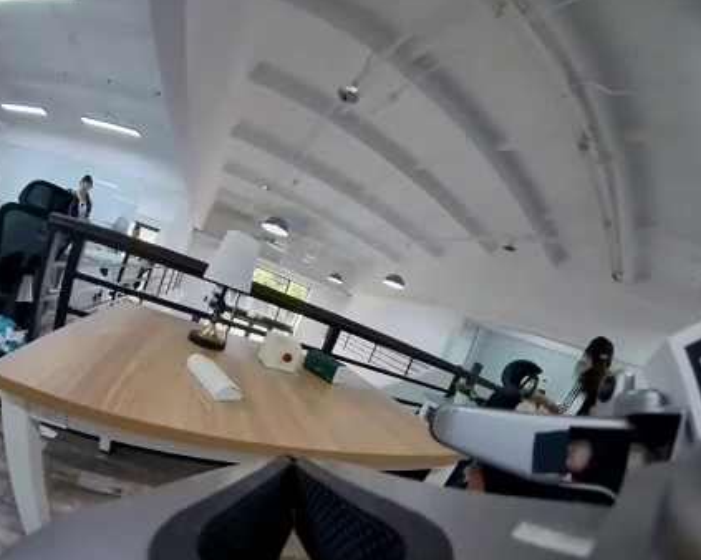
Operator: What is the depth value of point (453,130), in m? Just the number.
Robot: 3.09
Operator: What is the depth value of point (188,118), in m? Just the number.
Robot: 1.77
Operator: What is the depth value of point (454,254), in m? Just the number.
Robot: 6.11
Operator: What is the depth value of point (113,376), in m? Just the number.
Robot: 0.28
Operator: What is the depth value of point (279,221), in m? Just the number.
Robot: 4.44
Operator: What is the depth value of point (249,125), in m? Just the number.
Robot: 3.80
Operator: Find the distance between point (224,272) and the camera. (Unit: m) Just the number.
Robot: 0.69
